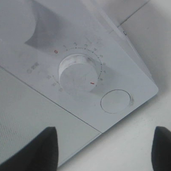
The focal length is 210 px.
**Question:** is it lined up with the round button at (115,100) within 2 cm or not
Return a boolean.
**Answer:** False

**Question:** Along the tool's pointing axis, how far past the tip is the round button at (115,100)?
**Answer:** 12.0 cm

